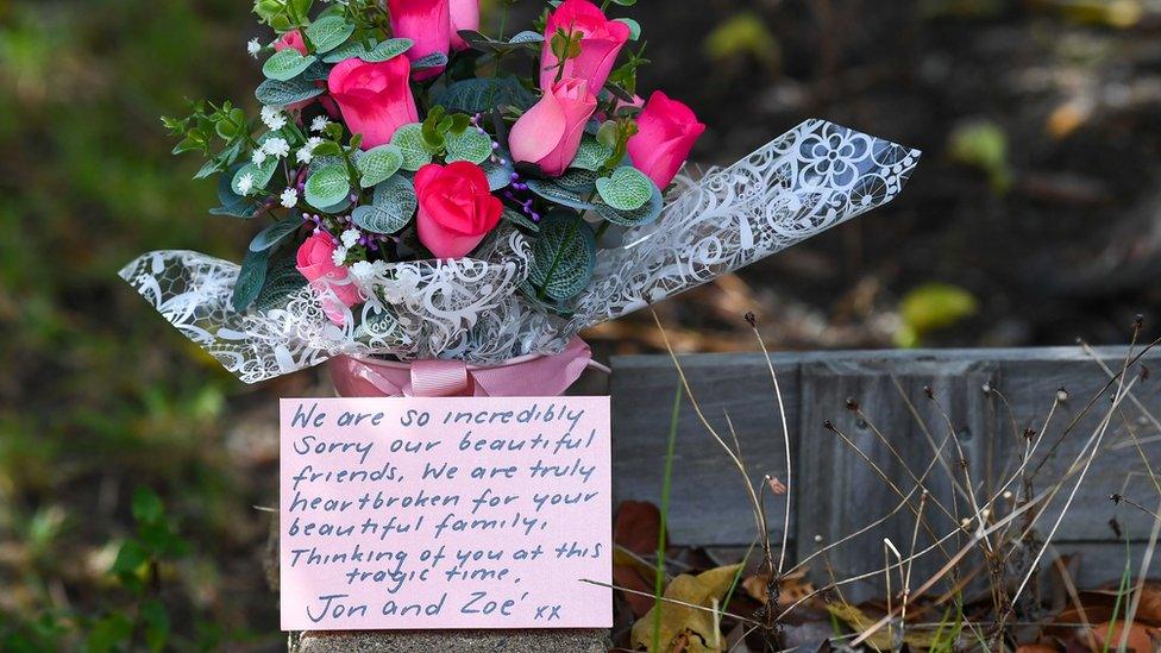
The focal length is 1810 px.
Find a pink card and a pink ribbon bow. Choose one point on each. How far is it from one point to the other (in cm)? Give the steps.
Pink card: pixel (445, 512), depth ≈ 80.1 cm
Pink ribbon bow: pixel (463, 376), depth ≈ 81.1 cm
Gap across the image ≈ 6.0 cm
Depth gap = 81.1 − 80.1 = 1.0 cm
Straight-line distance = √(gap across the image² + depth gap²) = √(6.0² + 1.0²) = 6.1 cm
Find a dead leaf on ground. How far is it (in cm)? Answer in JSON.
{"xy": [686, 617], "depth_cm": 84.7}
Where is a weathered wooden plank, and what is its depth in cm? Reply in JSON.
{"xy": [886, 469], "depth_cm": 91.4}
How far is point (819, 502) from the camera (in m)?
0.922
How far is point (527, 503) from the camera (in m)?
0.802
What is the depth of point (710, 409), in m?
0.936
